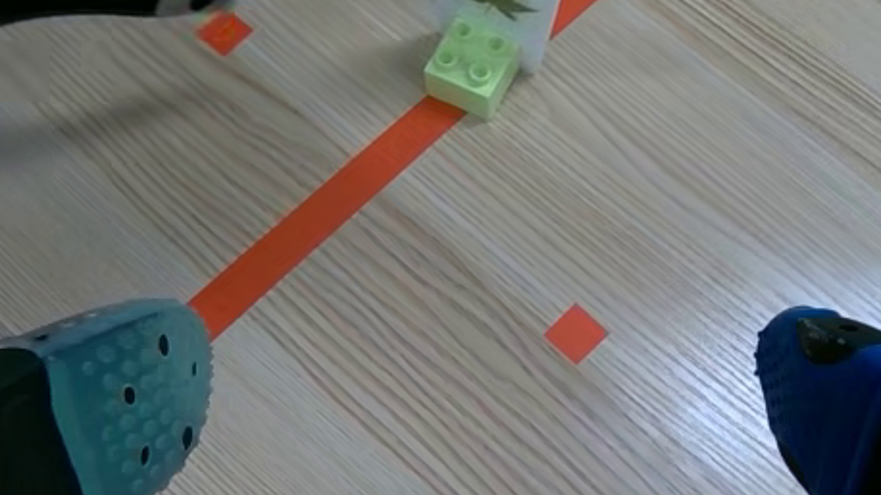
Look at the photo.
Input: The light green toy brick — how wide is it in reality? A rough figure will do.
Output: 0.04 m
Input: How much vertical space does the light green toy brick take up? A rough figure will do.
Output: 0.02 m
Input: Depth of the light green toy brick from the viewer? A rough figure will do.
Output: 0.33 m
